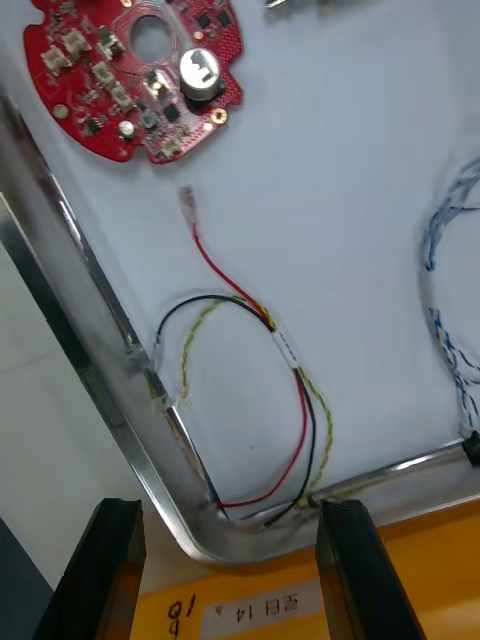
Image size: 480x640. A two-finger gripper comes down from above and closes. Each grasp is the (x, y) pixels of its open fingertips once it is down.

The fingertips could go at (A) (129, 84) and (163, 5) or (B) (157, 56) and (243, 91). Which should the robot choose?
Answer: B

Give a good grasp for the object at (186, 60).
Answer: [[152, 73], [243, 84]]

